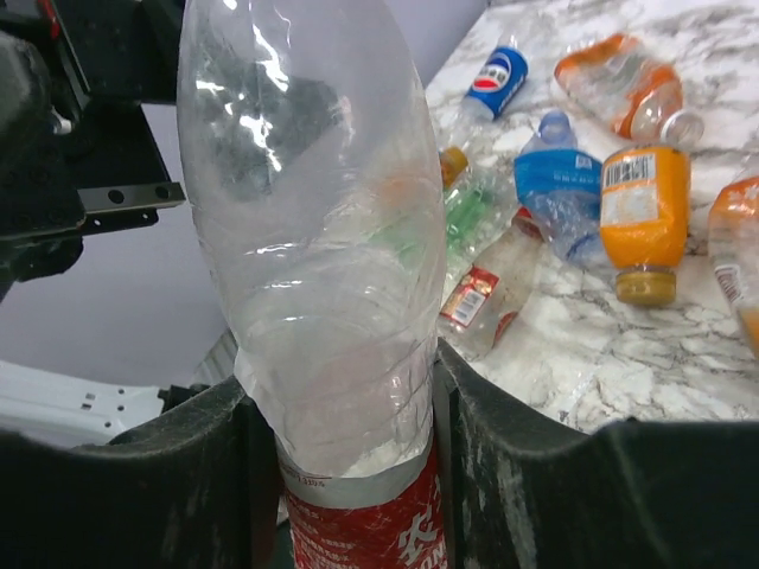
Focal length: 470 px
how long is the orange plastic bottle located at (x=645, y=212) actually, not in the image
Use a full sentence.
End to end, the orange plastic bottle located at (x=645, y=212) spans about 118 millimetres.
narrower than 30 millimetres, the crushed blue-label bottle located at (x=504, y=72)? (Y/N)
N.
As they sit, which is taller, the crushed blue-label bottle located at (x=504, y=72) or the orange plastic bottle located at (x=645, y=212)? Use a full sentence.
The one that's taller is the orange plastic bottle.
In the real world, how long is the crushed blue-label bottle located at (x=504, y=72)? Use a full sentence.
In real life, the crushed blue-label bottle located at (x=504, y=72) is about 75 millimetres long.
